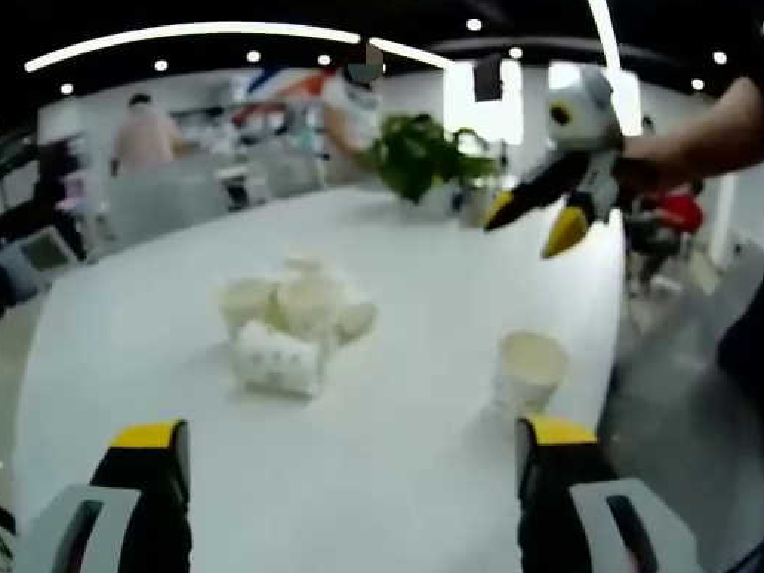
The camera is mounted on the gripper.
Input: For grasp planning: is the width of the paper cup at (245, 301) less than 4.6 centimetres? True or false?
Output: false
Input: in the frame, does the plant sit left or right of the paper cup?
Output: right
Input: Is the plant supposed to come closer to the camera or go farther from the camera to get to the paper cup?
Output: closer
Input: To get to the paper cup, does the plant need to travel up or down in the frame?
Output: down
